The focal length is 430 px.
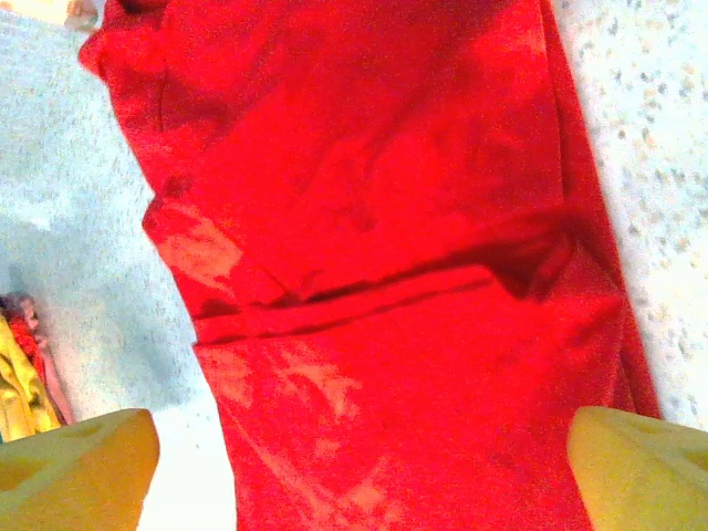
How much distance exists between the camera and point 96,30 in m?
0.302

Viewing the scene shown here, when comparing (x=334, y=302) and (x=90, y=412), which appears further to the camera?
(x=90, y=412)

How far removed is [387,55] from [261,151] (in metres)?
0.080

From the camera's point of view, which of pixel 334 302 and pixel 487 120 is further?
pixel 334 302

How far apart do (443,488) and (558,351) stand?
0.080 meters

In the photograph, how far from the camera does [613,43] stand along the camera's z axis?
140 mm

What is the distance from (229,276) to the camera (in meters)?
0.247

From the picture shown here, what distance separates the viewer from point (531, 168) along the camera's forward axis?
0.156 metres

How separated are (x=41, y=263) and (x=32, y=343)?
82 mm

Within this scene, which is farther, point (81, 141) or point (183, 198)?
point (81, 141)

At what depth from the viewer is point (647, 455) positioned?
69 mm

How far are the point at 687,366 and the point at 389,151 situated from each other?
0.434 ft

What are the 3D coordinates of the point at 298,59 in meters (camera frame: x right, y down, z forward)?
(-0.027, -0.098, 0.201)

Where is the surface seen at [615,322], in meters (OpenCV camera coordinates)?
(0.087, 0.018, 0.144)

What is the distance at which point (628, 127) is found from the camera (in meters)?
0.142

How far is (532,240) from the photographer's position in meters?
0.158

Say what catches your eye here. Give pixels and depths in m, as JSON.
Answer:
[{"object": "red t-shirt", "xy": [377, 256], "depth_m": 0.194}]

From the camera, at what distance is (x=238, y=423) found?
0.258m
